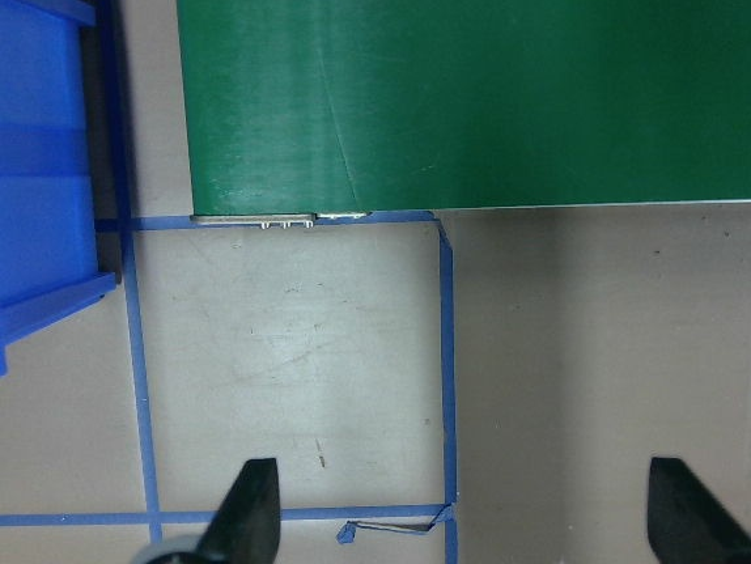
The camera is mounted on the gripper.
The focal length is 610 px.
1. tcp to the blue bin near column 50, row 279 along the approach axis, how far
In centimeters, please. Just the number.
23.6
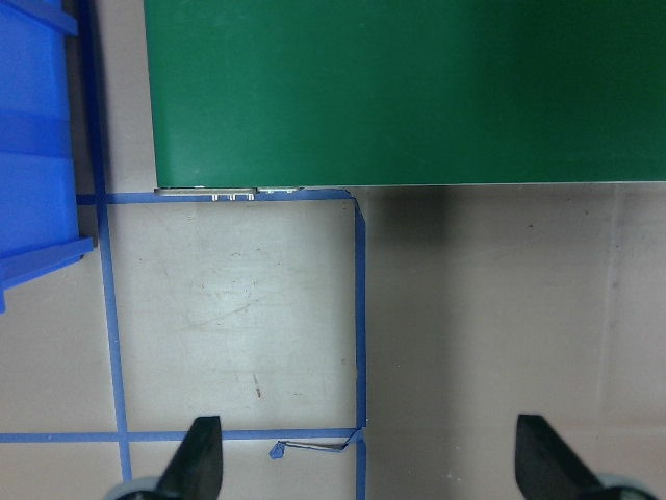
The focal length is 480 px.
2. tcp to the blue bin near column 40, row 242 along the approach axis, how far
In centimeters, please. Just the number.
23.1
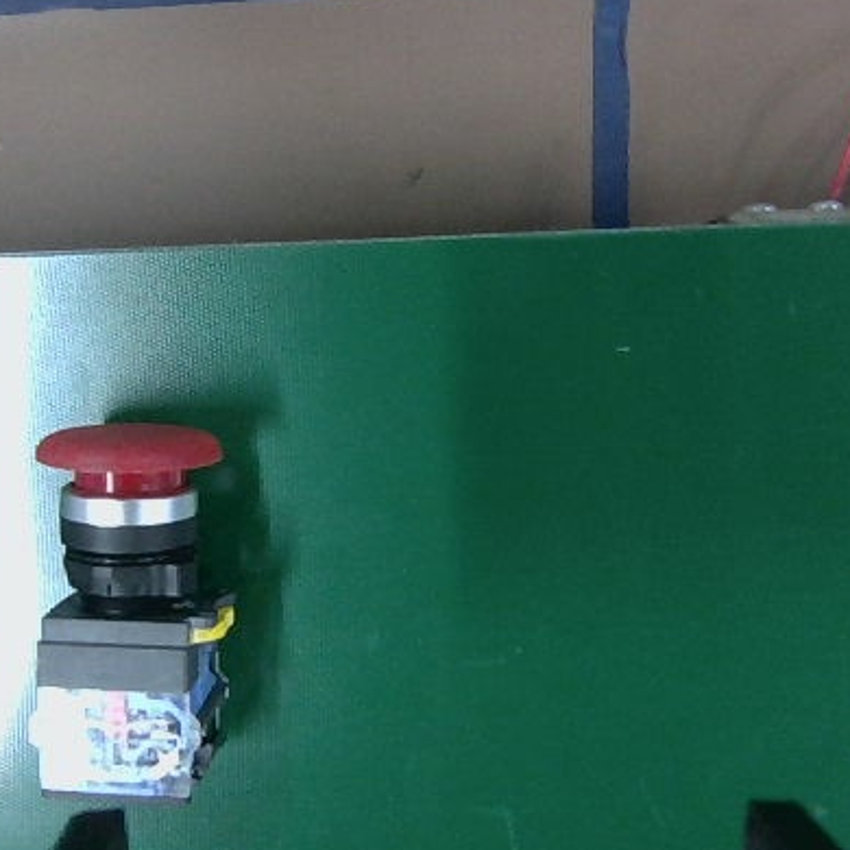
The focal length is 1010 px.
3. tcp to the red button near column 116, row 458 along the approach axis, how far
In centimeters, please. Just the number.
5.8
